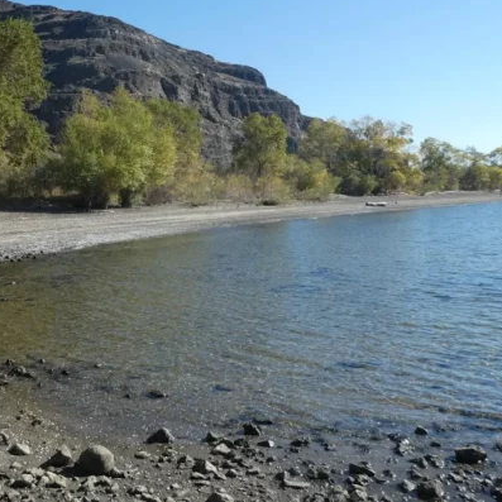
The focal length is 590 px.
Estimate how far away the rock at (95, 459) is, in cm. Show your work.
Opposite edges: (74, 464), (115, 464)
Real size ≈ 38.9 cm
Apparent size = 115 − 74 = 41 px
Distance from the camera = focal length × real size / apparent size = 590 × 38.9 / 41 = 559.8 cm
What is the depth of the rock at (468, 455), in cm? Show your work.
Opposite edges: (454, 456), (486, 454)
Real size ≈ 35.2 cm
Apparent size = √((486 − 454)² + (456 − 454)²) = 32 px
Distance from the camera = focal length × real size / apparent size = 590 × 35.2 / 32 = 649.0 cm
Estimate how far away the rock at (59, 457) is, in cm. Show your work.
Opposite edges: (44, 462), (72, 462)
Real size ≈ 28.3 cm
Apparent size = 72 − 44 = 28 px
Distance from the camera = focal length × real size / apparent size = 590 × 28.3 / 28 = 596.3 cm
